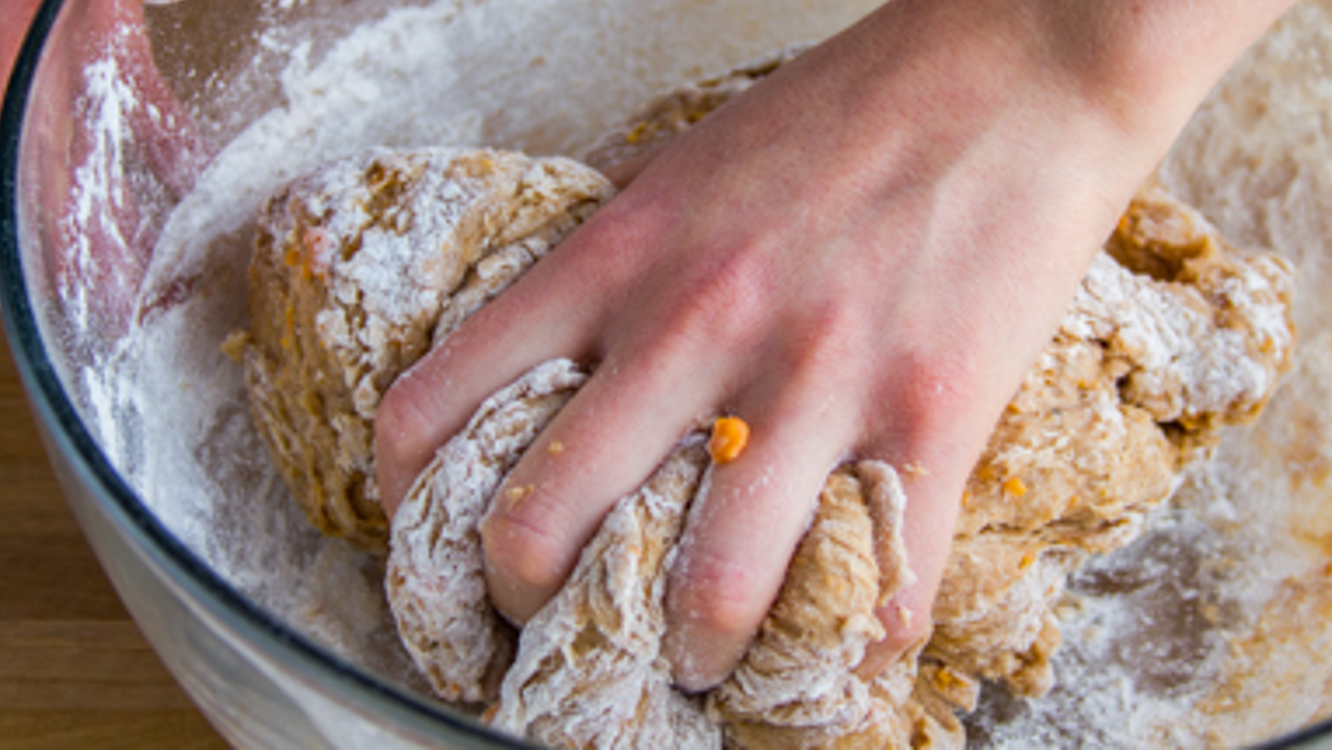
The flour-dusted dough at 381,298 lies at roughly 16.4 inches from the camera.
